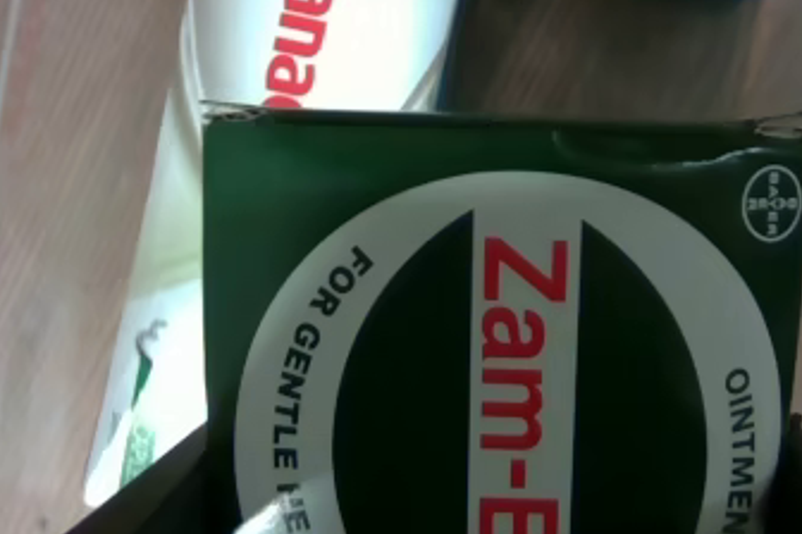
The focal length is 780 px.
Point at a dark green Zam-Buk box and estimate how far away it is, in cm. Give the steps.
Position in the image: (507, 289)
Endpoints: (208, 354), (793, 368)
Apparent size = √((793 − 208)² + (368 − 354)²) = 585 px
Real size ≈ 5.5 cm
Depth = focal length × real size / apparent size = 780 × 5.5 / 585 = 7.3 cm
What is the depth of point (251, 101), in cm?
13.2
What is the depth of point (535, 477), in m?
0.07
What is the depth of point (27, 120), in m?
0.17
